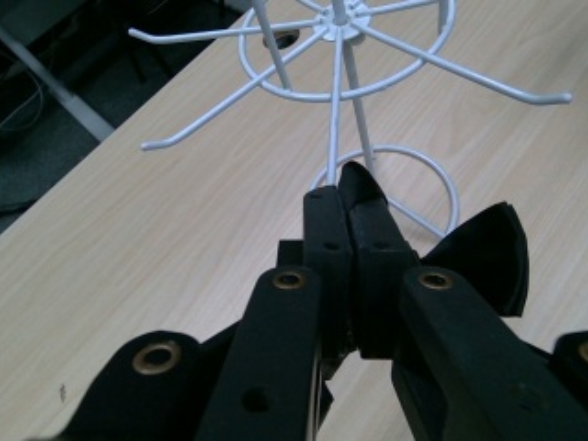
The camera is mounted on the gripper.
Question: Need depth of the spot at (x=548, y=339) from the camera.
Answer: 278 mm

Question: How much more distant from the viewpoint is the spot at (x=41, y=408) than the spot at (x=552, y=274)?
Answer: 60 mm

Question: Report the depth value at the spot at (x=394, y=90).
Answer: 418 mm

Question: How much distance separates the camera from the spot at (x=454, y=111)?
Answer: 388 mm

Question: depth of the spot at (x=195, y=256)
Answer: 386 mm

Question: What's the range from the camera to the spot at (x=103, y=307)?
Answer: 387 mm

